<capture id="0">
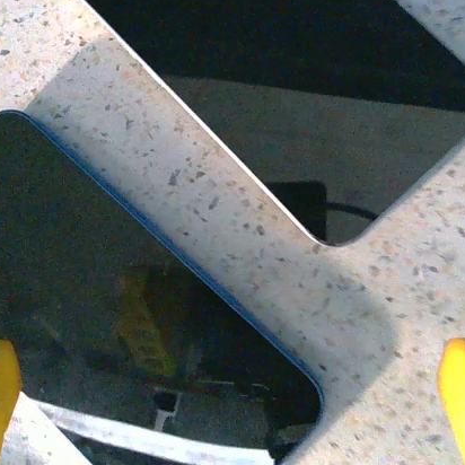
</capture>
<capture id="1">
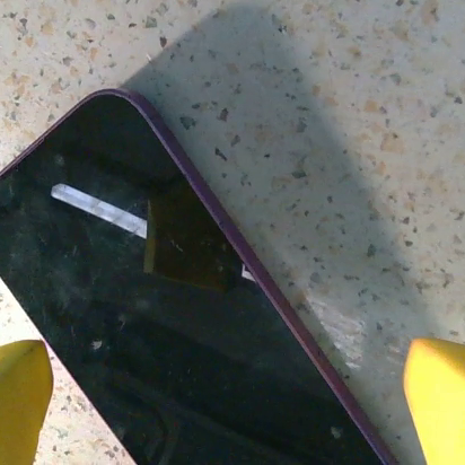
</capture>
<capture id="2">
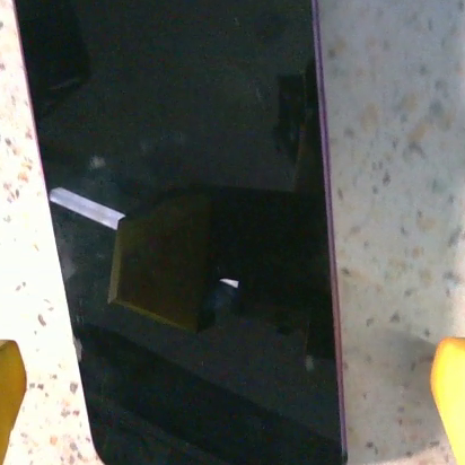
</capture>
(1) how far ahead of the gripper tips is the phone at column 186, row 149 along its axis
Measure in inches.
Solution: 1.2
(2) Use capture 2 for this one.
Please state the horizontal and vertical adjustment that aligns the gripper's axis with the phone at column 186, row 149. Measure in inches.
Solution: left: 0.4 / up: 1.4
